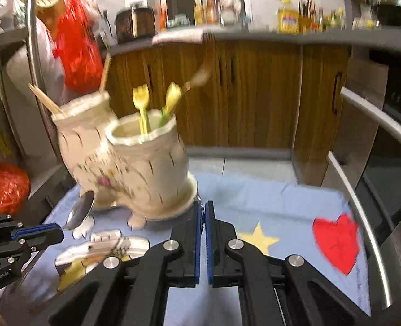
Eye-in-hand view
Work out how far point (69, 154) is from the camera's viewpoint.
A) 11 centimeters B) 19 centimeters
Answer: B)
So how far away from us is point (192, 189) in this picture?
A) 25 centimeters B) 48 centimeters
Answer: A)
How far is point (57, 171) from me, looking through this camera?
A) 29 centimeters B) 45 centimeters C) 18 centimeters
Answer: B)
Pick the nearer of point (278, 154) and point (294, 305).
A) point (294, 305) B) point (278, 154)
Answer: A)
How big is the depth gap between point (244, 169) and point (216, 228)?
A) 62 centimeters B) 105 centimeters C) 37 centimeters
Answer: B)
Give an estimate of the distance between point (57, 171) and point (216, 228).
A) 56 centimeters B) 32 centimeters
Answer: A)
Find the real distance, not the image one, between point (192, 189) and point (294, 305).
A) 21 centimeters B) 13 centimeters C) 9 centimeters
Answer: A)
Tell me the distance between point (278, 154) and point (69, 154).
A) 116 centimeters B) 73 centimeters C) 46 centimeters
Answer: A)
